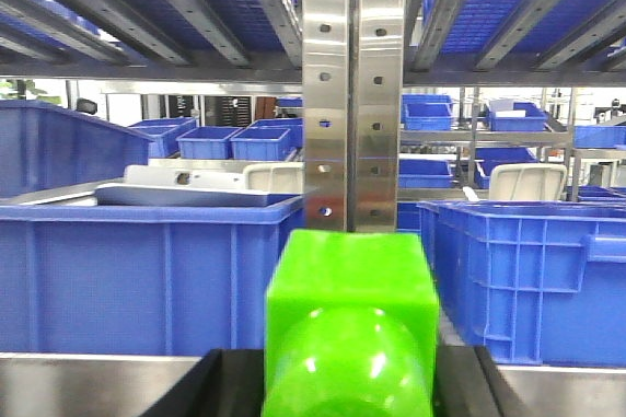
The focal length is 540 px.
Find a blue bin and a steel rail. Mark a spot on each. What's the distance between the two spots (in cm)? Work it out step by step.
Blue bin: at (143, 275), depth ≈ 52.5 cm
Steel rail: at (111, 406), depth ≈ 50.2 cm
Difference in the image plane ≈ 12.1 cm
Depth difference = 52.5 − 50.2 = 2.3 cm
Straight-line distance = √(difference in the image plane² + depth difference²) = √(12.1² + 2.3²) = 12.3 cm
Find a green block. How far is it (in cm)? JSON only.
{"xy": [350, 297], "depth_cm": 9.1}
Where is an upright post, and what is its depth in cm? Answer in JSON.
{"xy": [352, 112], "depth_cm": 60.6}
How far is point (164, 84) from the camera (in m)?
1.098
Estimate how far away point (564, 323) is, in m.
0.543
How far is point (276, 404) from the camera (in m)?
0.084
